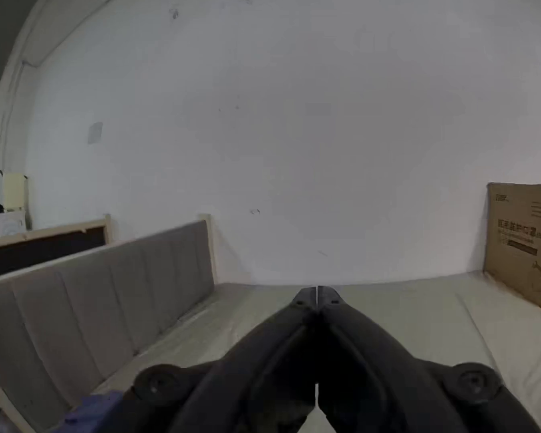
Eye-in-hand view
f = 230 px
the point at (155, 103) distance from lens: 122.9 cm
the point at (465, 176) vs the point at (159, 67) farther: the point at (159, 67)
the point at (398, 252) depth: 99.8 cm
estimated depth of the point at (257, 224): 116.2 cm
